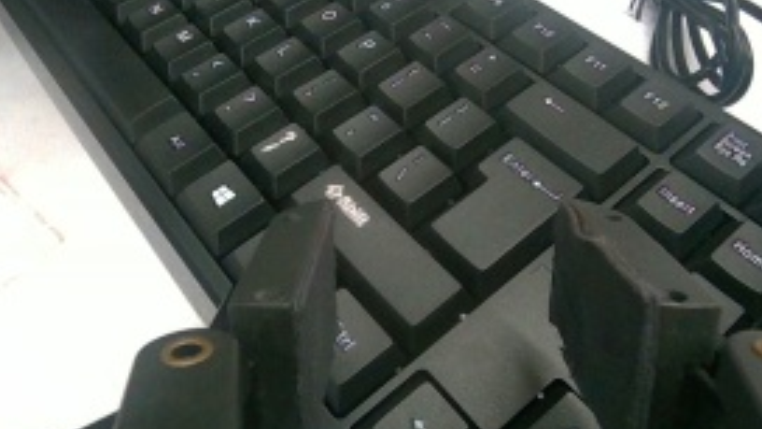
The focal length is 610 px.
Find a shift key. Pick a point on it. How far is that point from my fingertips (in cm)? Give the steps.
Where the fingertips would meet: at (439, 250), depth: about 11.2 cm
Shift key: at (410, 293), depth: about 12.9 cm
Forward = object depth - fingertip depth = 12.9 - 11.2 = 1.7 cm
Right of the fingertips: about -0.5 cm
Down from the fingertips: about 1.0 cm
Distance = sqrt(forward^2 + right^2 + down^2) = sqrt(1.7^2 + (-0.5)^2 + 1.0^2) = 2.0 cm
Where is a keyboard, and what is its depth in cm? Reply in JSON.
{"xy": [295, 60], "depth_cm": 17.2}
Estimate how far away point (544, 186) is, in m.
0.141
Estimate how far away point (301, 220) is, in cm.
9.4
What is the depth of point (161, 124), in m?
0.165
